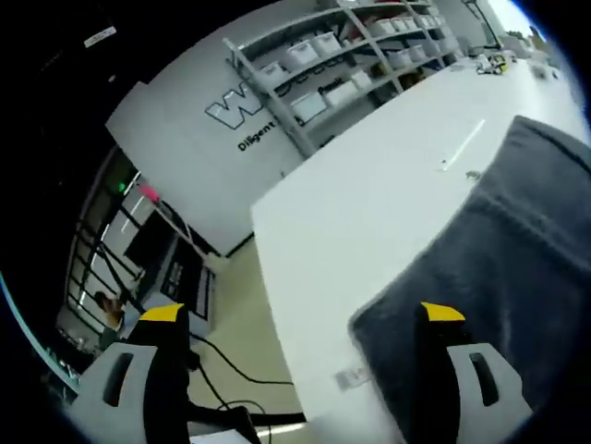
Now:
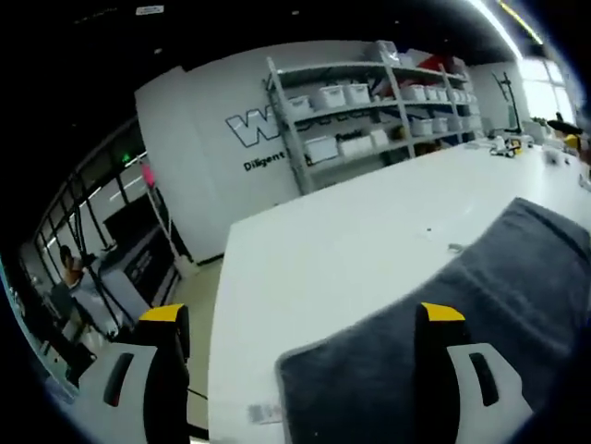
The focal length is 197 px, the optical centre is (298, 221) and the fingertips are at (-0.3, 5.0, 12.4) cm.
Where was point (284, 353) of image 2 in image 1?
[352, 316]
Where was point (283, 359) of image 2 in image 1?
[353, 321]
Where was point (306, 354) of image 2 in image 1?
[371, 310]
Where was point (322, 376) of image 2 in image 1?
[391, 325]
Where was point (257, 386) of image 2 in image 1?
[336, 354]
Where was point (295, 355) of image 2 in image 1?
[362, 314]
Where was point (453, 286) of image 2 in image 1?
[481, 213]
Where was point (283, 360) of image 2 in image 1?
[354, 321]
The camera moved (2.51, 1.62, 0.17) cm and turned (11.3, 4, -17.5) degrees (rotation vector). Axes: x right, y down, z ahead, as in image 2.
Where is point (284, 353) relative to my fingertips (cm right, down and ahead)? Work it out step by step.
Match in image 1: (352, 316)
Lens distortion: too large to triangulate
Depth ≈ 21.3 cm
Right of the camera ≈ -1.9 cm
Down from the camera ≈ 17.1 cm
From the fingertips = (right, down, depth) − fingertips = (-1.9, 17.1, 21.3) − (-0.3, 5.0, 12.4) = (-1.6, 12.1, 8.9) cm
Is that point where the fingertips would close? no
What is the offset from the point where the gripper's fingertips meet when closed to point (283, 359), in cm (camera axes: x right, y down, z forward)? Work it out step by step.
Match in image 1: (353, 321)
Lens distortion: too large to triangulate
Depth ≈ 20.4 cm
Right of the camera ≈ -2.0 cm
Down from the camera ≈ 17.4 cm
From the fingertips = (right, down, depth) − fingertips = (-2.0, 17.4, 20.4) − (-0.3, 5.0, 12.4) = (-1.7, 12.4, 8.0) cm
Is that point where the fingertips would close? no
